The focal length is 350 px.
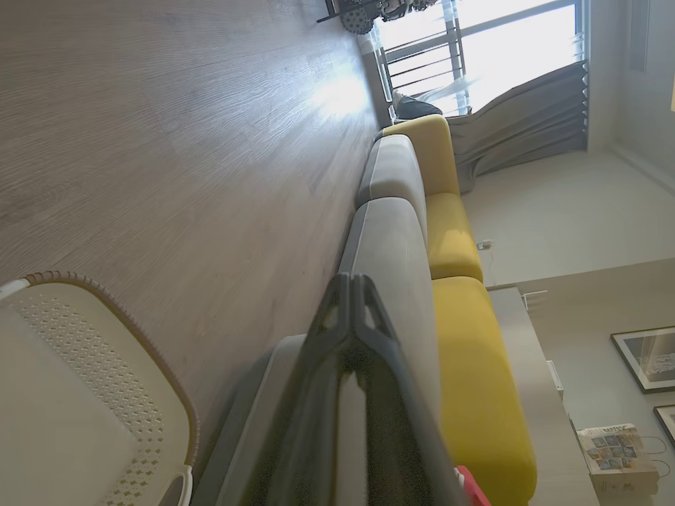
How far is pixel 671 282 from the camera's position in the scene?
206.8 centimetres

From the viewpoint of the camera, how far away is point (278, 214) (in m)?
1.090

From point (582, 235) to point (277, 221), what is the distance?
2345 mm

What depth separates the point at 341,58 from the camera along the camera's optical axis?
2.324 metres

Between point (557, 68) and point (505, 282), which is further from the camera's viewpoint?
point (557, 68)

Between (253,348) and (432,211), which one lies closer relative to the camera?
(253,348)

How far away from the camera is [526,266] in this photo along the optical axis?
2277mm

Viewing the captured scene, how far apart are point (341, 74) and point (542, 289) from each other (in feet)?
6.391

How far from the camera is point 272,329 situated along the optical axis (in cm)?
94.1

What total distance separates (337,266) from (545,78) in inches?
117.31

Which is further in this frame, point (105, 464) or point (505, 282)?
point (505, 282)

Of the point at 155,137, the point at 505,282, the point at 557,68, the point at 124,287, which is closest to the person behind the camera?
the point at 124,287

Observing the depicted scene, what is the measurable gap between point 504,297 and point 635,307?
2.890 feet

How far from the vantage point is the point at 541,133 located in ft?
10.769

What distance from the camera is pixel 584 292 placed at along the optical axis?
2166 millimetres

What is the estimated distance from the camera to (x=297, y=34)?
5.069 ft

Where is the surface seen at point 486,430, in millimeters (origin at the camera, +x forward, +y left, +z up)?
(1230, -542, -650)

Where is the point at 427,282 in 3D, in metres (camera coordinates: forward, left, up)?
(1.574, -0.413, -0.135)

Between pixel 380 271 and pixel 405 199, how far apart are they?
63.2cm

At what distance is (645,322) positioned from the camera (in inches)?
77.56

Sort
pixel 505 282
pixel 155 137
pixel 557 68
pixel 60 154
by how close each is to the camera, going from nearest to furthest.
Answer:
pixel 60 154
pixel 155 137
pixel 505 282
pixel 557 68

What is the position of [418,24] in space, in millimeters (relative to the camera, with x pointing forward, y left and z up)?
(3050, -746, 2124)

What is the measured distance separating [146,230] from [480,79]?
11.788 ft
